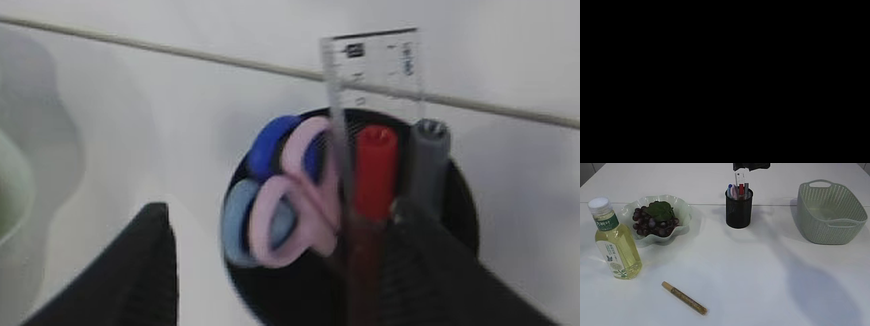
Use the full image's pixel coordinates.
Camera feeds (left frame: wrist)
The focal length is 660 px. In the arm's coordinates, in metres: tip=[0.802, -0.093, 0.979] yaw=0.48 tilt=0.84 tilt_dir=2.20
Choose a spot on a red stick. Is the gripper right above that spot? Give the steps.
Red stick: pixel (374, 162)
Where the gripper would land: (327, 289)
Gap right in the picture ≈ 0.020 m
Gap up in the picture ≈ 0.034 m
Picture right, in the arm's axes = (cos(yaw), sin(yaw)) = (cos(0.48), sin(0.48)) = (0.887, 0.462)
Picture up, in the arm's axes = (-sin(yaw), cos(yaw)) = (-0.462, 0.887)
Move = gap right × picture right + gap up × picture up = 0.020 × (0.887, 0.462) + 0.034 × (-0.462, 0.887) = (0.002, 0.039) m
Goal = tip + move = (0.802, -0.093) + (0.002, 0.039) = (0.804, -0.054) m
Distance to move = √(0.002² + 0.039²) = 0.039 m
Lined up (within 0.02 m)? 0.039 ≥ 0.02, so no
